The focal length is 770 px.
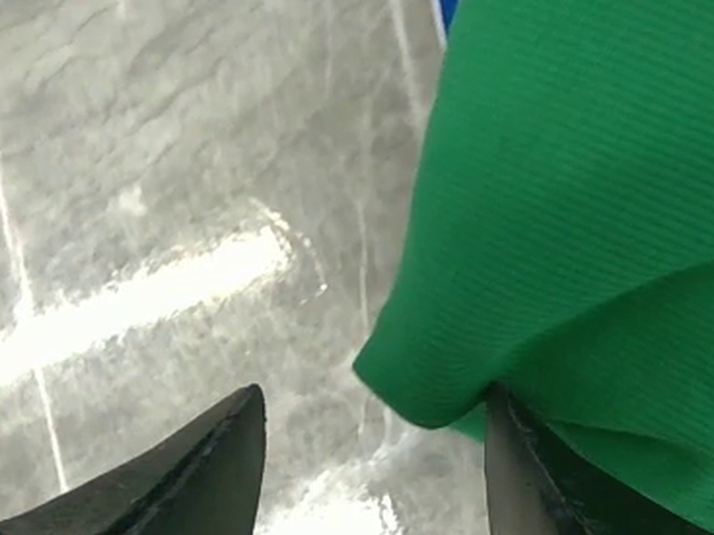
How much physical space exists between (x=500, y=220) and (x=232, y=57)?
10.6 cm

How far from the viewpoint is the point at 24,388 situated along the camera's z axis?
8.60 inches

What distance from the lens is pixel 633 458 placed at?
138mm

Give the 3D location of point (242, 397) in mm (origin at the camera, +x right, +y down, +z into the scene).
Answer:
(-21, 24, 140)

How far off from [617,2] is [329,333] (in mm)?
120

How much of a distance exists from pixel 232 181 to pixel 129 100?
34 millimetres

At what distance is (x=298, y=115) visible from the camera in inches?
7.81

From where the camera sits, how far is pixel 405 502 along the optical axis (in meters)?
0.21

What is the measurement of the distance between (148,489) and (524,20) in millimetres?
84

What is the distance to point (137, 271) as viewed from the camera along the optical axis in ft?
0.69

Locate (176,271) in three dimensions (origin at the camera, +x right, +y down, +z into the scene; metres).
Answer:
(-0.048, 0.001, 0.208)

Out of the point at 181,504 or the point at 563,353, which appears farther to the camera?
the point at 563,353

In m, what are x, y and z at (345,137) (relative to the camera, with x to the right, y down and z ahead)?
(-0.003, -0.033, 0.198)

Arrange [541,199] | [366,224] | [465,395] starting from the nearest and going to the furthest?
[541,199]
[465,395]
[366,224]

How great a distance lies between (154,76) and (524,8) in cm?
11.6

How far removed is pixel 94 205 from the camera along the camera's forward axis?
8.20 inches

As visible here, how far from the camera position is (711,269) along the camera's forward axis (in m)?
0.12

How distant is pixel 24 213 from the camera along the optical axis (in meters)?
0.21

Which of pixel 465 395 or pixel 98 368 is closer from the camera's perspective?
pixel 465 395

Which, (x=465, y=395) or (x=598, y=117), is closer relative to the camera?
(x=598, y=117)

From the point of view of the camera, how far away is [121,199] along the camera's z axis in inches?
8.16

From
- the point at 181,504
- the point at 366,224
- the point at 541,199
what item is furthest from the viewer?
the point at 366,224

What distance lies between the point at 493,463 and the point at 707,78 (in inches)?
2.75
